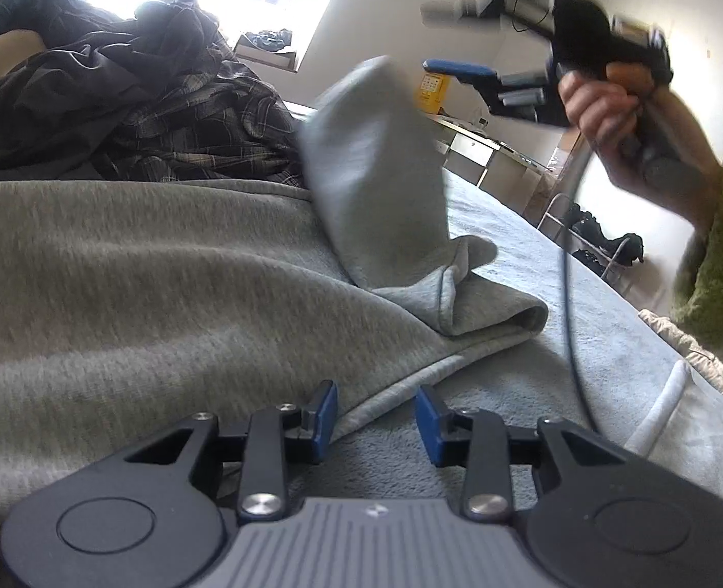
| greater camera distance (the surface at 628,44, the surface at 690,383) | The surface at 690,383 |
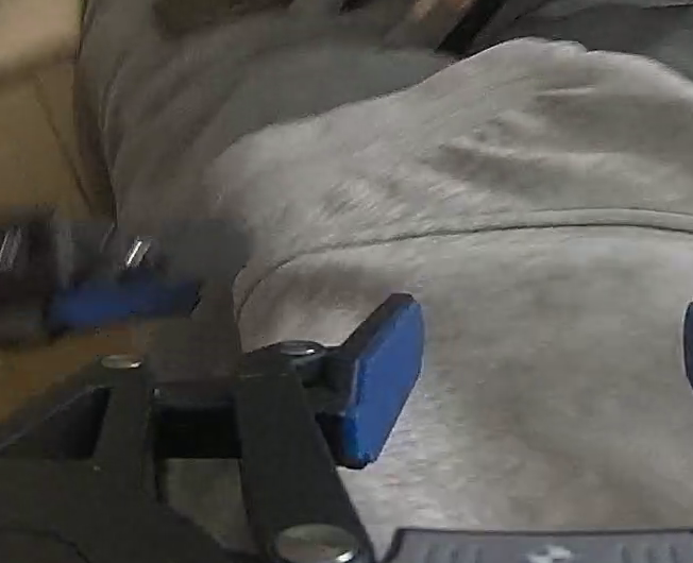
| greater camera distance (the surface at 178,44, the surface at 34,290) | The surface at 178,44 |
